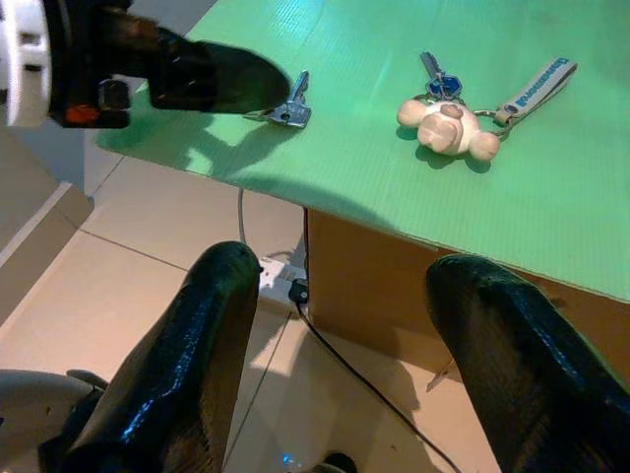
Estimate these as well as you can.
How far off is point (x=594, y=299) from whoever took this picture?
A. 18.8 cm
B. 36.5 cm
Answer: A.
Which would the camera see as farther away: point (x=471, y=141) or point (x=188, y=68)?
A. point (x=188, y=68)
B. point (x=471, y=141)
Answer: B.
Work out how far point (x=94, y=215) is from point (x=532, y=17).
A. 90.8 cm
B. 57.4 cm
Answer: A.
